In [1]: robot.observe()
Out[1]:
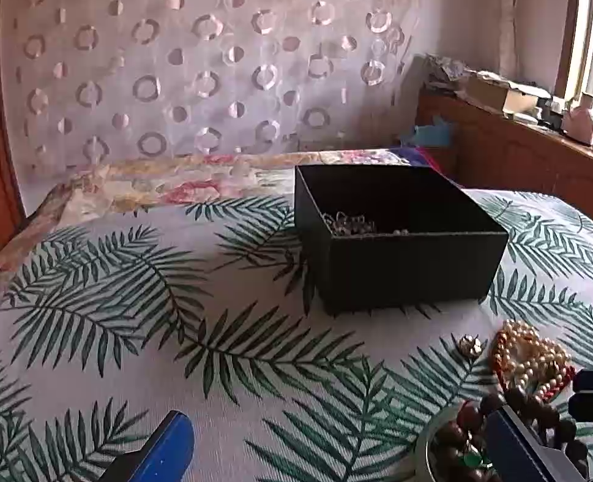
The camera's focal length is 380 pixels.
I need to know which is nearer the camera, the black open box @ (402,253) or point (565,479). Point (565,479)
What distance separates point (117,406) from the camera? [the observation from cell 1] 17.2 centimetres
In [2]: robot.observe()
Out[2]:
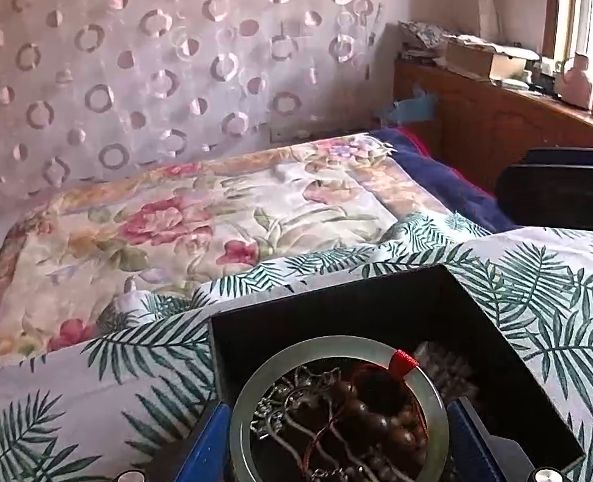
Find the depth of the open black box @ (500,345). 14.7 centimetres
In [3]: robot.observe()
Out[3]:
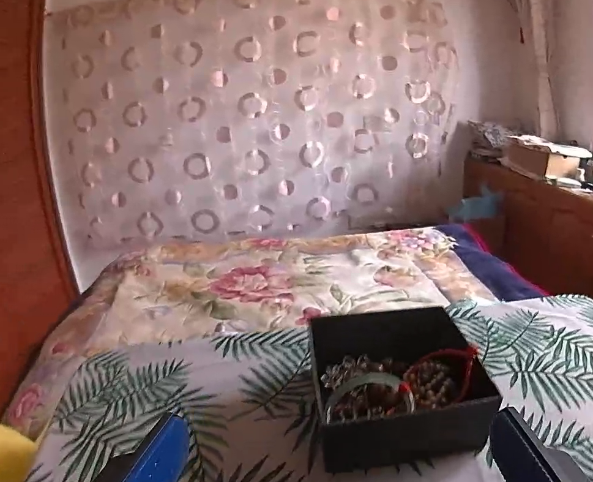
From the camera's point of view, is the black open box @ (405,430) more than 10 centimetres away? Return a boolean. True
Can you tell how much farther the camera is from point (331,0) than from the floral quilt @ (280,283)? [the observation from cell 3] 63.3 centimetres
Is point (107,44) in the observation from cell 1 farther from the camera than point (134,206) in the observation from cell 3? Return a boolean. False
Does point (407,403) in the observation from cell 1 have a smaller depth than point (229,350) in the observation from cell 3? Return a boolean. True
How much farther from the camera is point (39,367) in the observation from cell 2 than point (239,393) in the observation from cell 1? 3.8 centimetres
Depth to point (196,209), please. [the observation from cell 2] 101.6 centimetres
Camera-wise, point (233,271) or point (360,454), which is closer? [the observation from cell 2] Point (360,454)
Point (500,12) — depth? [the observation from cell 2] 157.2 centimetres
